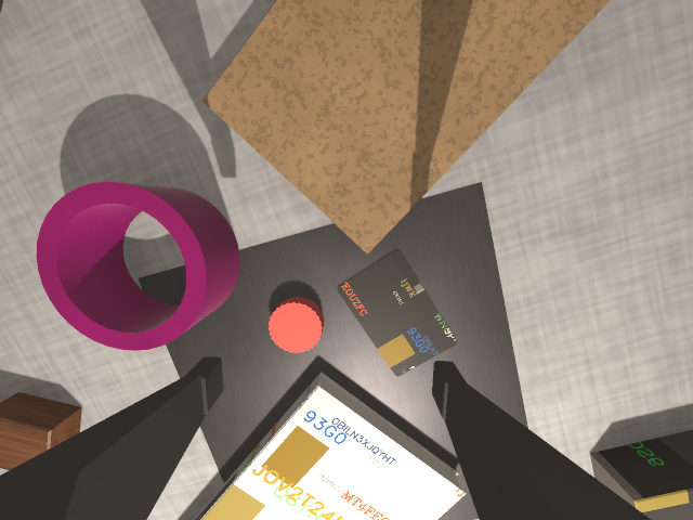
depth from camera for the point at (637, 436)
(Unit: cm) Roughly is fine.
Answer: 23 cm.
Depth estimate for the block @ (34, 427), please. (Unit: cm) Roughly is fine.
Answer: 21 cm.
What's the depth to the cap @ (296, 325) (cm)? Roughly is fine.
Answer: 20 cm.
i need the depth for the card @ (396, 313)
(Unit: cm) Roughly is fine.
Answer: 21 cm.
